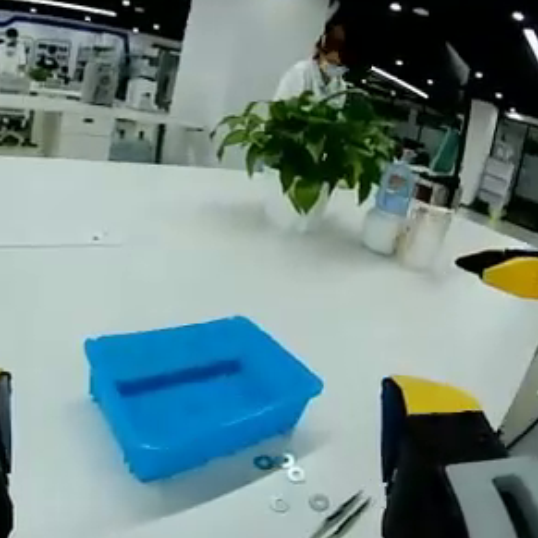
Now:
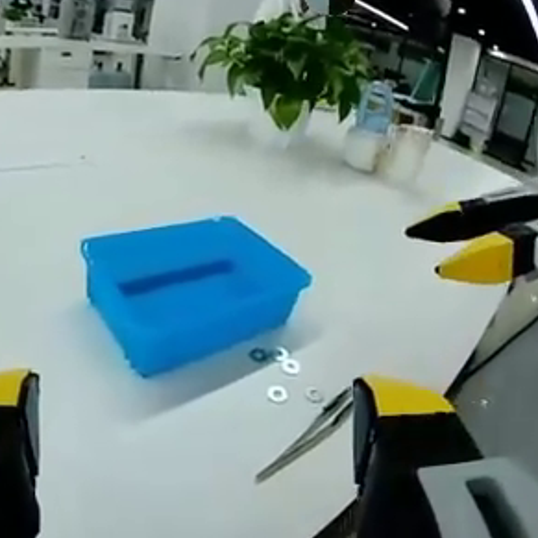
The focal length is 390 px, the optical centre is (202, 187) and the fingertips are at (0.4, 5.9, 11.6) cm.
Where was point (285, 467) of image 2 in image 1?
out of view
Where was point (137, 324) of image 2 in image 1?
[138, 428]
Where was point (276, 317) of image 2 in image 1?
[283, 423]
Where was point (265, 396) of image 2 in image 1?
[267, 505]
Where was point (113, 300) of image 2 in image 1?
[115, 401]
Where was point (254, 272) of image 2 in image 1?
[262, 376]
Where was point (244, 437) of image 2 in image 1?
out of view
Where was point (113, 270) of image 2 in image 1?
[117, 372]
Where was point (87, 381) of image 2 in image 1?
[84, 481]
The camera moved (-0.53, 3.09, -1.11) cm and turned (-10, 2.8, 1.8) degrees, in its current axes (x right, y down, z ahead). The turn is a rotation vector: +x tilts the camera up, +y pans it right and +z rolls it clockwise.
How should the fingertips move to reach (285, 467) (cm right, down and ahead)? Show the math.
In image 1: out of view, so can't triangulate
Depth by eye ≈ 20.1 cm
Right of the camera ≈ 5.4 cm
Down from the camera ≈ 18.1 cm
Offset = (right, down, depth) - fingertips = (5.4, 18.1, 20.1) - (0.4, 5.9, 11.6) = (5.0, 12.2, 8.5) cm
Between the fingers? no
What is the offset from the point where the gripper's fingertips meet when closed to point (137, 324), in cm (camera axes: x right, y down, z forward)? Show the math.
In image 1: (138, 428)
Lens distortion: too large to triangulate
Depth by eye ≈ 24.1 cm
Right of the camera ≈ -4.2 cm
Down from the camera ≈ 8.9 cm
Offset = (right, down, depth) - fingertips = (-4.2, 8.9, 24.1) - (0.4, 5.9, 11.6) = (-4.6, 3.0, 12.5) cm
Between the fingers? no
